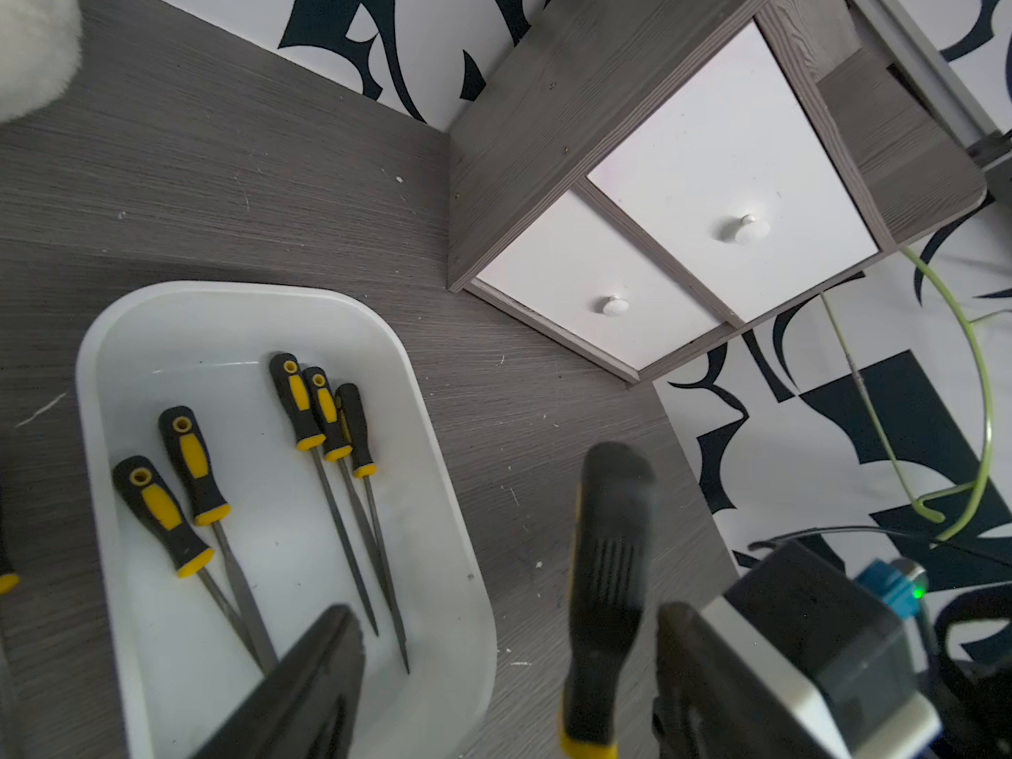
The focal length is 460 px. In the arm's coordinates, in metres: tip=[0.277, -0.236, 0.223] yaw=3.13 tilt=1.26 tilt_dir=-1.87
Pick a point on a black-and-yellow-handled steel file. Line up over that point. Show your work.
Black-and-yellow-handled steel file: pixel (607, 581)
Spot straight below the gripper: (207, 708)
Gap right in the picture ≈ 0.009 m
Gap up in the picture ≈ 0.006 m
Picture right, in the arm's axes = (cos(yaw), sin(yaw)) = (cos(3.13), sin(3.13)) = (-1.000, 0.012)
Picture up, in the arm's axes = (-sin(yaw), cos(yaw)) = (-0.012, -1.000)
Move = gap right × picture right + gap up × picture up = 0.009 × (-1.000, 0.012) + 0.006 × (-0.012, -1.000) = (-0.009, -0.006) m
Target = tip + move = (0.277, -0.236) + (-0.009, -0.006) = (0.268, -0.242) m
Length of the move = √((-0.009)² + (-0.006)²) = 0.011 m
Lined up before moving (within 0.02 m)? 0.011 < 0.02, so yes
